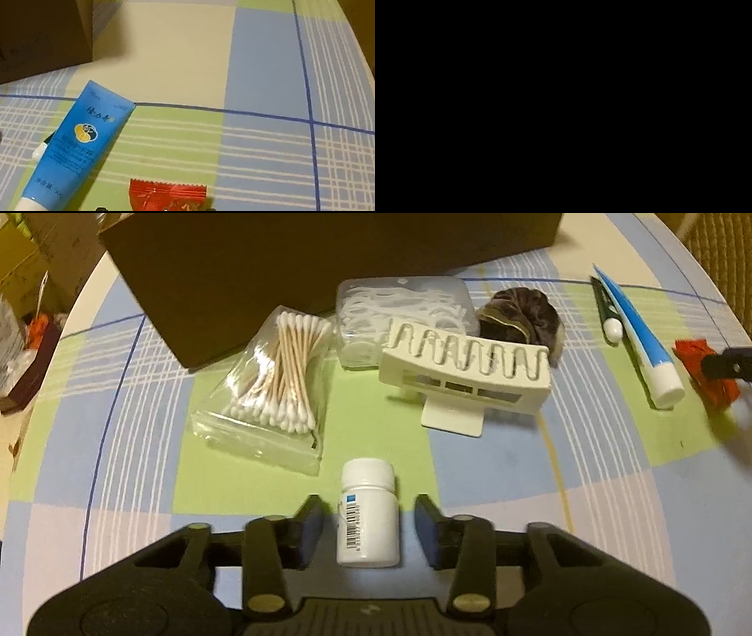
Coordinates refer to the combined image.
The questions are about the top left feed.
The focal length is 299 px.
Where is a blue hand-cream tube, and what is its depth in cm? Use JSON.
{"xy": [77, 155], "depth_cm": 20.9}
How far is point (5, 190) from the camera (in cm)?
21.5
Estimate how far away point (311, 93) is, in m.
0.24
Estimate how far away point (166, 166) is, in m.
0.22
